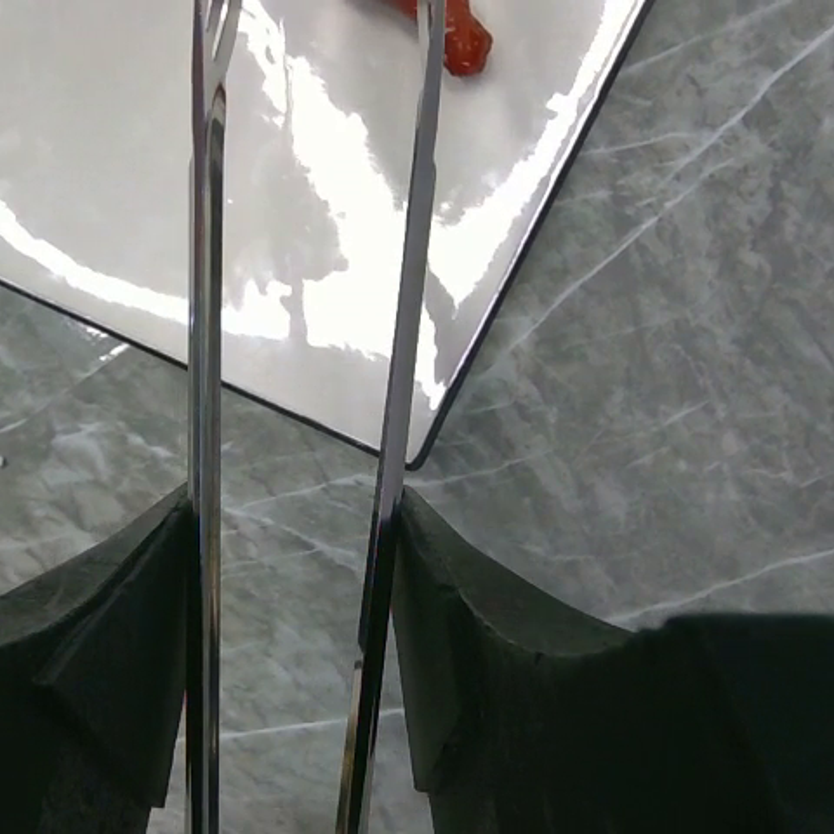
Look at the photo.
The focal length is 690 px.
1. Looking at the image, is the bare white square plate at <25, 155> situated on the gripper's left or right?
left
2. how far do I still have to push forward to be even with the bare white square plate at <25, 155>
about 13.1 centimeters
